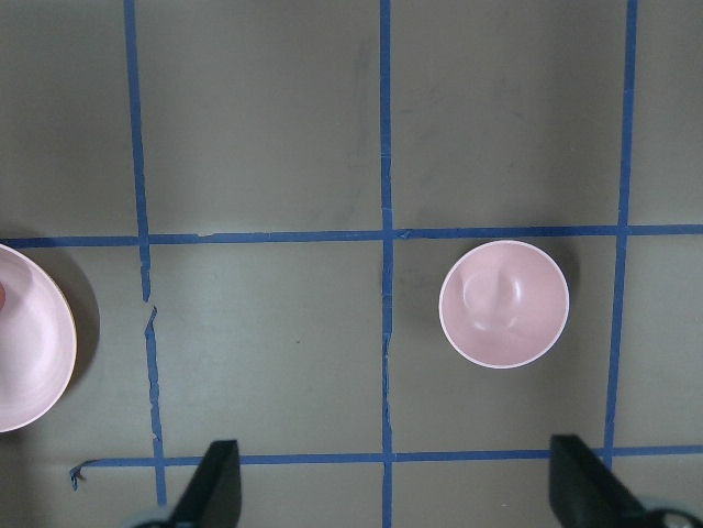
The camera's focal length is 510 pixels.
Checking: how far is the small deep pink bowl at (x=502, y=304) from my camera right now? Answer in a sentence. It's 0.521 metres away.
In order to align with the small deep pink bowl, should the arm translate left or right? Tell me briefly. Confirmed: right.
